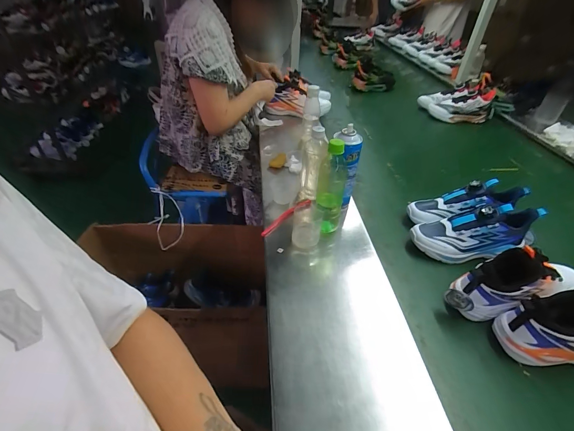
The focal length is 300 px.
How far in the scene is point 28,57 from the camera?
180.0 cm

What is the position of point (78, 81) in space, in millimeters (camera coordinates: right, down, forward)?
(-1576, -1009, 2300)

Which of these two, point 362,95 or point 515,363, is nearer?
point 515,363

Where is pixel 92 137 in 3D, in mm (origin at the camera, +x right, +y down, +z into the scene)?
(-1375, -553, 2159)

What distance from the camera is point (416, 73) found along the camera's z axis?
1909 mm

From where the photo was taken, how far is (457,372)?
0.495 metres

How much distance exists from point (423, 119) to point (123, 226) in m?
1.299

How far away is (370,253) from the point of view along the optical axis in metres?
0.639

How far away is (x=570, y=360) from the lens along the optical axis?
0.481 metres

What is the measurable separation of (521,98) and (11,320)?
1.610 meters

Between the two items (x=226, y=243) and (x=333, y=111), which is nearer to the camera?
(x=226, y=243)

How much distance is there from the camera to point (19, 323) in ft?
0.634

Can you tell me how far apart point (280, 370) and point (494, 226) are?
1.672 feet

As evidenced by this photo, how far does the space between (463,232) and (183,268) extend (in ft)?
3.119

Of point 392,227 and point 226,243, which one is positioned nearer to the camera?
point 392,227

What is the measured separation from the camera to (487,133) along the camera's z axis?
3.993 ft

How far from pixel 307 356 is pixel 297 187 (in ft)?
1.430

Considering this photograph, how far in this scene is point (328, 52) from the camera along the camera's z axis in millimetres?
2096

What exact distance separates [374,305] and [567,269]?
1.301 feet

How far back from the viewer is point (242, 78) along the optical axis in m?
1.038

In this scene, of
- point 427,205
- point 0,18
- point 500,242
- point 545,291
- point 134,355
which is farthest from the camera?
point 0,18

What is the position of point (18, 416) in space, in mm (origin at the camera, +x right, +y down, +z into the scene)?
(-151, 113, 172)

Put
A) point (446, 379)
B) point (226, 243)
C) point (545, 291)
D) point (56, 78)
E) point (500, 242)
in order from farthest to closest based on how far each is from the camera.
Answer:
point (56, 78) → point (226, 243) → point (500, 242) → point (545, 291) → point (446, 379)
